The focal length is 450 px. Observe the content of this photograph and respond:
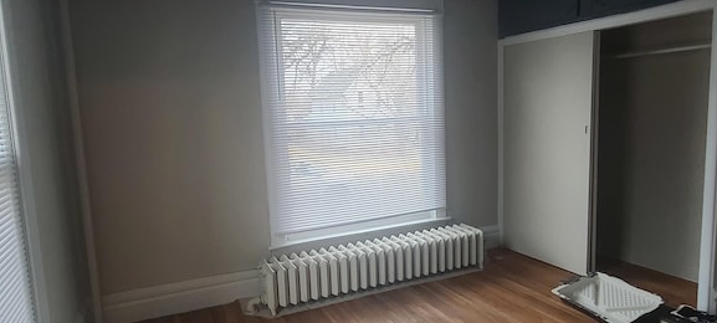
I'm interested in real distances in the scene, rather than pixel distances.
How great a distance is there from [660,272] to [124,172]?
12.8 ft

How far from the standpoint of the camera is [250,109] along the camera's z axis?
3.06 meters

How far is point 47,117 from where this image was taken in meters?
2.33

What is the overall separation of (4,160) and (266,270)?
1.61 meters

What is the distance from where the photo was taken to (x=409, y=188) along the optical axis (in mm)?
3625

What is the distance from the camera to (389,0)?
3.40m

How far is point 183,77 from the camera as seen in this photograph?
2.89m

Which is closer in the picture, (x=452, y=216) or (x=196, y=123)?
(x=196, y=123)

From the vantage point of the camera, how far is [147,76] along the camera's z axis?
9.25 feet

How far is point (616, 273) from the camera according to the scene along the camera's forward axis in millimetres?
3405

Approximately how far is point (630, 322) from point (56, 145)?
3379 mm

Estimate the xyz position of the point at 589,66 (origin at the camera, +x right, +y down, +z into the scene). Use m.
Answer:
(1.64, -0.68, 3.14)

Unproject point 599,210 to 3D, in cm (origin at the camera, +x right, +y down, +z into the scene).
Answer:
(207, 42, 379)

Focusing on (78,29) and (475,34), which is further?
(475,34)

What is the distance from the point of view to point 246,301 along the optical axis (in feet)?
10.2

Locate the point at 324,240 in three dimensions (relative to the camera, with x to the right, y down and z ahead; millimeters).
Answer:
(-251, 594, 3357)

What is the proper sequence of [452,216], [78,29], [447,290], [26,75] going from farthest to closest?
[452,216] → [447,290] → [78,29] → [26,75]

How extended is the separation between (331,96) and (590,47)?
187 cm

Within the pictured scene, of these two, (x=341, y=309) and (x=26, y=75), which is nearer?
(x=26, y=75)

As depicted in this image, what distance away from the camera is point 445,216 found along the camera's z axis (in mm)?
3817

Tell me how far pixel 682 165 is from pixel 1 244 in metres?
3.94

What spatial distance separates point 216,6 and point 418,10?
1.50 meters

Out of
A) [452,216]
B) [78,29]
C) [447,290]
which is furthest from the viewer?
[452,216]
